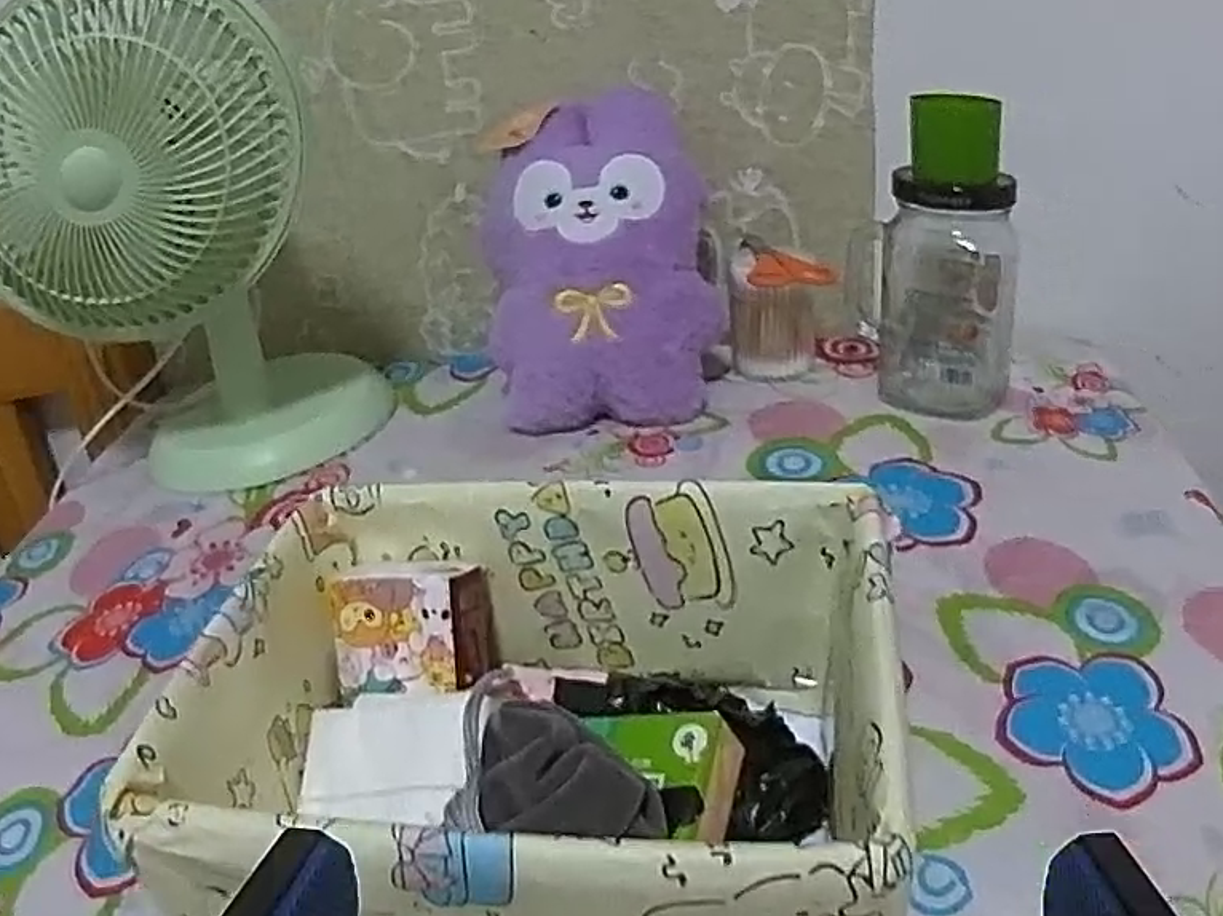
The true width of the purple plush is 12.7 cm.
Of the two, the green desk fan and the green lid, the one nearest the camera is the green desk fan.
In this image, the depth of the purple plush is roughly 54.5 cm.
